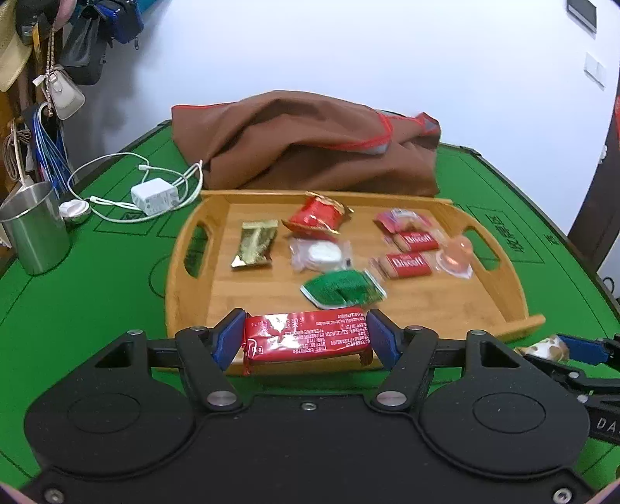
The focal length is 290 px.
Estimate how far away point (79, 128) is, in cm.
74.3
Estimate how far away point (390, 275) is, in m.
0.284
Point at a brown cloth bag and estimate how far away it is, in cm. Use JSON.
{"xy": [310, 144], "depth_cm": 34.8}
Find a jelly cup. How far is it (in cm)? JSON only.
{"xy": [457, 252], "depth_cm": 29.8}
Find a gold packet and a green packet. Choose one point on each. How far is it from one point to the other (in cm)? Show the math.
Gold packet: pixel (256, 244), depth ≈ 29.3 cm
Green packet: pixel (341, 289), depth ≈ 23.6 cm
Offset across the image ≈ 8.9 cm
Depth offset = 29.3 - 23.6 = 5.7 cm
Total distance = √(offset across the image² + depth offset²) = √(8.9² + 5.7²) = 10.6 cm
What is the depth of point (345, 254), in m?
0.292
